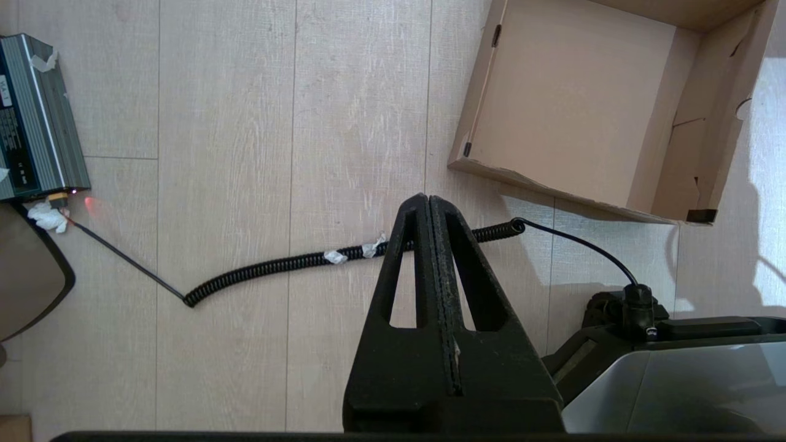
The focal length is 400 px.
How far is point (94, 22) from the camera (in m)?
0.592
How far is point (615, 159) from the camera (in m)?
0.614
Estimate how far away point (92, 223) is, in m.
0.607
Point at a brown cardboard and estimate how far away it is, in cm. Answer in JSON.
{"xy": [610, 89], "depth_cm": 60.9}
